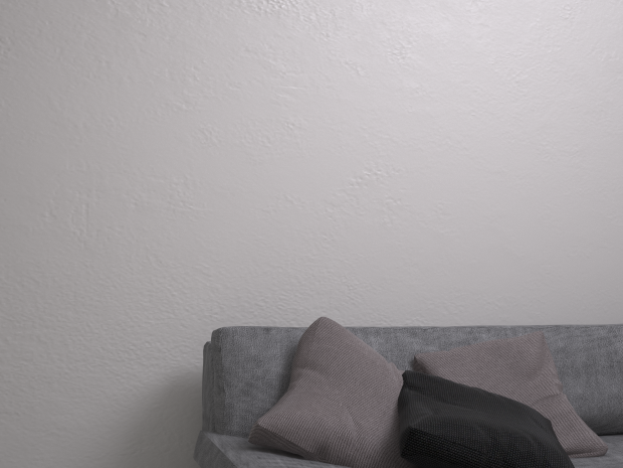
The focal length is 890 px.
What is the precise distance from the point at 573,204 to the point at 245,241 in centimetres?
113

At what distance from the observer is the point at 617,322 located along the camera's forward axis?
9.87ft

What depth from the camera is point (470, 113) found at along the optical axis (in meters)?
2.85

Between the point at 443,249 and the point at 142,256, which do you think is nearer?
the point at 142,256

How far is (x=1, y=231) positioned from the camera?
2.42 metres

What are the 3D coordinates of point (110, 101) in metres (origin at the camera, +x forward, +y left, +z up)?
(2.51, 0.57, 0.37)

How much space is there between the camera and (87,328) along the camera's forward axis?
8.17 feet

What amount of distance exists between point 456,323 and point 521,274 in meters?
0.28

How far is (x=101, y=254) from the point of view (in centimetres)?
250

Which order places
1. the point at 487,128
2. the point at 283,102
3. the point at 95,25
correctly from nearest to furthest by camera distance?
the point at 95,25
the point at 283,102
the point at 487,128

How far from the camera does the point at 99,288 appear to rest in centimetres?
250

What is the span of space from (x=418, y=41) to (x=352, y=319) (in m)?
0.90

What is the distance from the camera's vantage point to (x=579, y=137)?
297 cm

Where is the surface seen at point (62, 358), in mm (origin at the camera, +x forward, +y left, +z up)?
(2469, 681, -341)

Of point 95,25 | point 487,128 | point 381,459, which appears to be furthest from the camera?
point 487,128

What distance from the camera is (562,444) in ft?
7.23

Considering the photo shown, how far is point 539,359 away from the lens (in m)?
2.41

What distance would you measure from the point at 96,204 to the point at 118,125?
23 centimetres

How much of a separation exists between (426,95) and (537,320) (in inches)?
32.4

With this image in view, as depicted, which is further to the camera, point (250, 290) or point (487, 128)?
point (487, 128)

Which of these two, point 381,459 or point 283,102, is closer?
point 381,459

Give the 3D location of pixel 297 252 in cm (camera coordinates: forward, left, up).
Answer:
(267, 4, -5)

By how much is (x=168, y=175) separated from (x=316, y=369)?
0.74m
